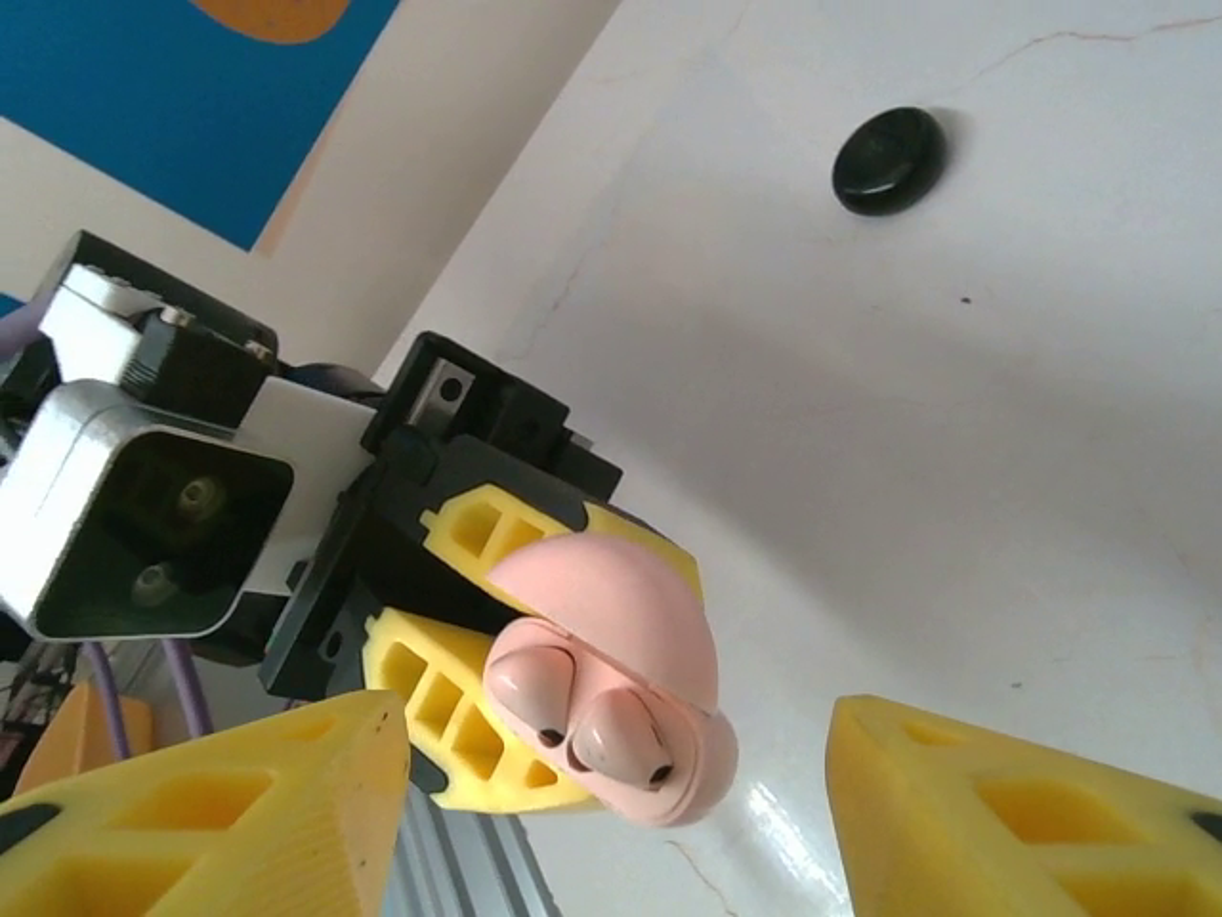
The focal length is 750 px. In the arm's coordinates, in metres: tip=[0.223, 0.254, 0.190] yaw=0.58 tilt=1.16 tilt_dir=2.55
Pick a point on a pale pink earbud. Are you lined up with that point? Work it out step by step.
Pale pink earbud: pixel (527, 679)
Where the gripper would land, going straight down: (1044, 828)
Offset right in the picture ≈ -0.030 m
Offset up in the picture ≈ 0.013 m
Picture right, in the arm's axes = (cos(yaw), sin(yaw)) = (cos(0.58), sin(0.58)) = (0.836, 0.548)
Picture up, in the arm's axes = (-sin(yaw), cos(yaw)) = (-0.548, 0.836)
Move = offset right × picture right + offset up × picture up = -0.030 × (0.836, 0.548) + 0.013 × (-0.548, 0.836) = (-0.032, -0.006) m
Goal = tip + move = (0.223, 0.254) + (-0.032, -0.006) = (0.191, 0.248) m
Length of the move = √((-0.032)² + (-0.006)²) = 0.033 m
Lined up (within 0.02 m)? 0.033 ≥ 0.02, so no
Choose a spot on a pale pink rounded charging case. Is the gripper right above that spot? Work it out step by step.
Pale pink rounded charging case: pixel (604, 682)
Where the gripper would land, going straight down: (1044, 828)
Offset right in the picture ≈ -0.019 m
Offset up in the picture ≈ 0.013 m
Picture right, in the arm's axes = (cos(yaw), sin(yaw)) = (cos(0.58), sin(0.58)) = (0.836, 0.548)
Picture up, in the arm's axes = (-sin(yaw), cos(yaw)) = (-0.548, 0.836)
Move = offset right × picture right + offset up × picture up = -0.019 × (0.836, 0.548) + 0.013 × (-0.548, 0.836) = (-0.023, 0.000) m
Goal = tip + move = (0.223, 0.254) + (-0.023, 0.000) = (0.200, 0.254) m
Length of the move = √((-0.023)² + 0.000²) = 0.023 m
Lined up (within 0.02 m)? 0.023 ≥ 0.02, so no
